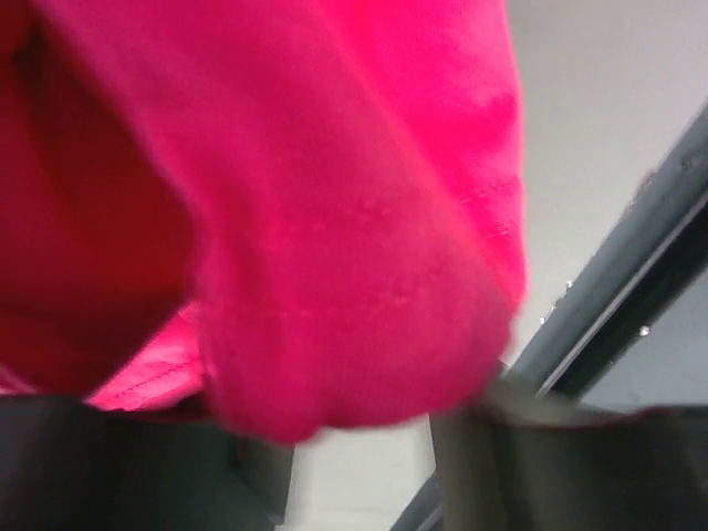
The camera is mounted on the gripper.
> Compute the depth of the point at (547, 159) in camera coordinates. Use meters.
About 0.119 m.
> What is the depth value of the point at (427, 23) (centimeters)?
Approximately 8.9 cm.
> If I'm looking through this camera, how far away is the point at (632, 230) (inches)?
Maybe 5.6 in.
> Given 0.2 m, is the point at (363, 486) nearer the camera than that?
no
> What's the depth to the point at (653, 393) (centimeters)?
The camera is 18.8 cm from the point at (653, 393).
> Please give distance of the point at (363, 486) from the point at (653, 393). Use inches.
Around 6.1 in, point to point.
